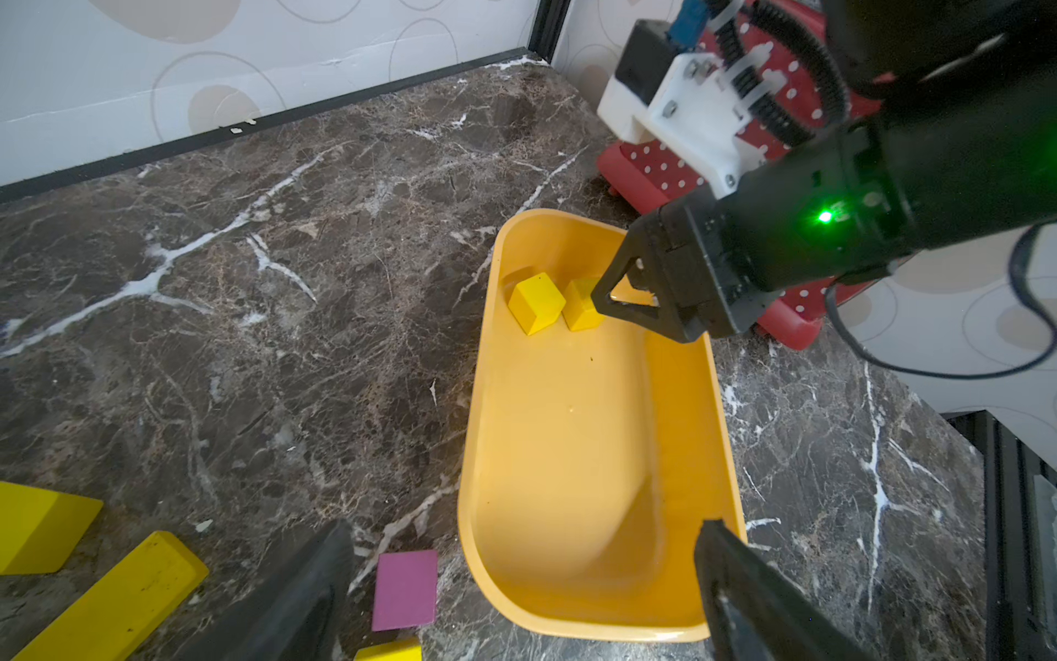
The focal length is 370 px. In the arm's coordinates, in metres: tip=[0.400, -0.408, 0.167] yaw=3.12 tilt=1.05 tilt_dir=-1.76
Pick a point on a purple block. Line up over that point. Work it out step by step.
Purple block: pixel (406, 589)
Where the gripper would land: (471, 554)
Offset right in the picture ≈ -0.026 m
Offset up in the picture ≈ -0.014 m
Picture right, in the arm's axes = (cos(yaw), sin(yaw)) = (cos(3.12), sin(3.12)) = (-1.000, 0.022)
Picture up, in the arm's axes = (-sin(yaw), cos(yaw)) = (-0.022, -1.000)
Move = offset right · picture right + offset up · picture up = -0.026 · (-1.000, 0.022) + (-0.014) · (-0.022, -1.000) = (0.026, 0.013) m
Target = tip + move = (0.400, -0.408) + (0.026, 0.013) = (0.426, -0.395) m
Length of the move = √(0.026² + 0.013²) = 0.029 m
Lined up to begin with (within 0.02 m)? 0.029 ≥ 0.02, so no
